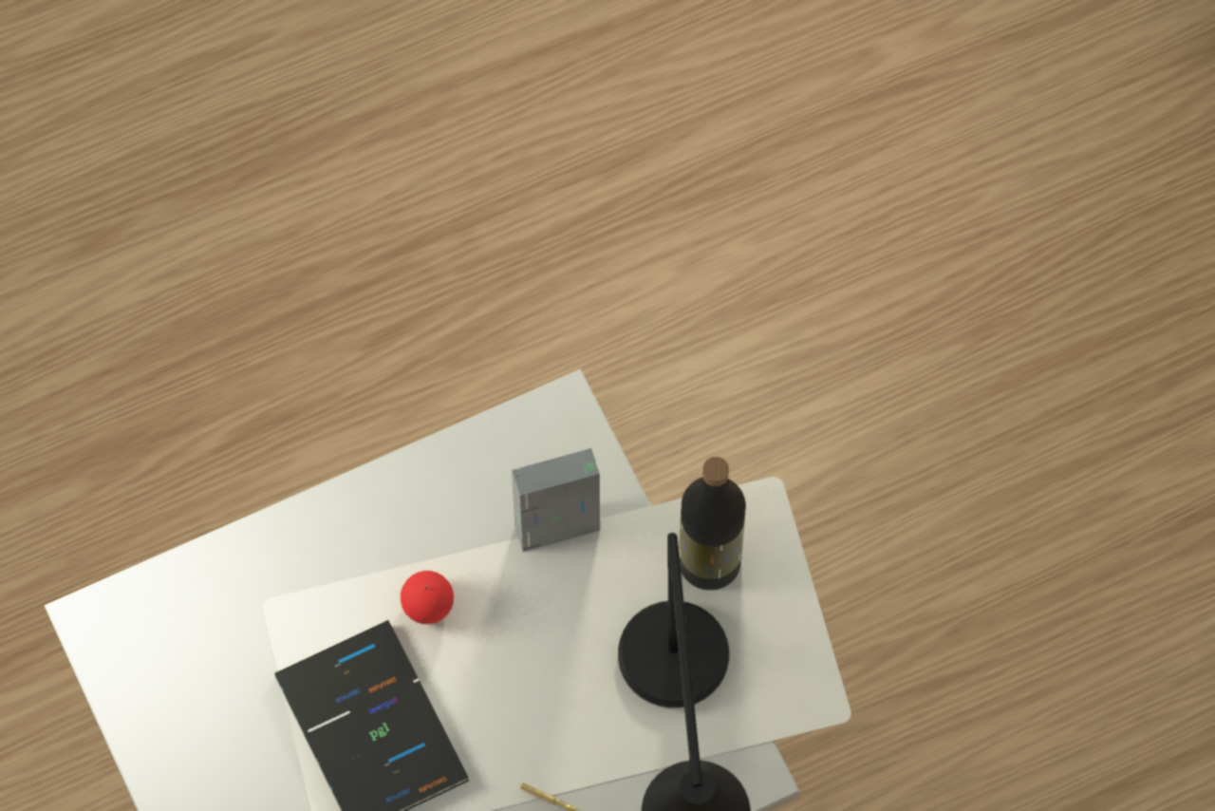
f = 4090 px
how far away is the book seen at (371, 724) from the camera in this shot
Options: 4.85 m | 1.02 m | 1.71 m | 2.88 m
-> 4.85 m
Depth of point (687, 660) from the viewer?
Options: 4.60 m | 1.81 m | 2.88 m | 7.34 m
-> 4.60 m
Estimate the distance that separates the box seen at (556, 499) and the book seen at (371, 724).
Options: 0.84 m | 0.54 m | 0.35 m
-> 0.35 m
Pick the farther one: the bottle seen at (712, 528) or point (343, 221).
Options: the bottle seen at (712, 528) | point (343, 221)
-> point (343, 221)
